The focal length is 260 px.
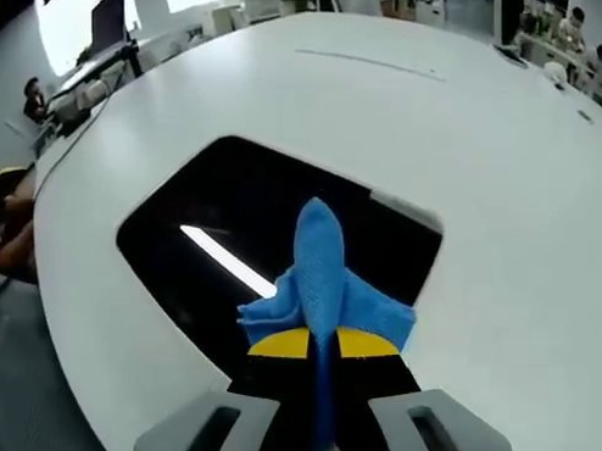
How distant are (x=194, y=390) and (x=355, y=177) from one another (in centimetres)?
19.1

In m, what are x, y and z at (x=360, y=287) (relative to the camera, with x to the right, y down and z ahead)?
(0.028, 0.030, 0.120)

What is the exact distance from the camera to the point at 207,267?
0.162 m

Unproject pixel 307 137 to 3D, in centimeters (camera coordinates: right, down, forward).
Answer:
(0.6, -8.6, 24.1)

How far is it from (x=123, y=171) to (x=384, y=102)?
1.072 ft

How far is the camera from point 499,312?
122mm

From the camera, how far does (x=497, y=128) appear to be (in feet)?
0.769

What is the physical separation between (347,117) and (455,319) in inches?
8.69

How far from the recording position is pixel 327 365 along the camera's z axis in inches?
3.61

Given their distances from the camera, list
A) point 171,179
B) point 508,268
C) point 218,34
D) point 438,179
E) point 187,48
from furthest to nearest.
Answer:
point 187,48 → point 218,34 → point 171,179 → point 438,179 → point 508,268

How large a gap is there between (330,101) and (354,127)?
6.4 centimetres

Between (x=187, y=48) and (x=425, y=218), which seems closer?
(x=425, y=218)

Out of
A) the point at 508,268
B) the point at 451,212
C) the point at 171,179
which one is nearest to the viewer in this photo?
the point at 508,268

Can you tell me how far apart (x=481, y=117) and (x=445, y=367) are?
0.298 metres

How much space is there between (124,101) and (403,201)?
0.595 m

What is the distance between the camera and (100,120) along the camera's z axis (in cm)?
40.0

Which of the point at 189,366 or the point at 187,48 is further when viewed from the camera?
the point at 187,48

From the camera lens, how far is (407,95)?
0.283 m

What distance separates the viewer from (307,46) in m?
0.451

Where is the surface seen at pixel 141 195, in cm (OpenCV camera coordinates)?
(-15.9, -2.8, 22.1)

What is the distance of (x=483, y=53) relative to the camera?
46.2 cm

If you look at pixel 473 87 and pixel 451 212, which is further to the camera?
pixel 473 87

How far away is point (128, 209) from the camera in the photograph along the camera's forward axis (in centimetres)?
21.3
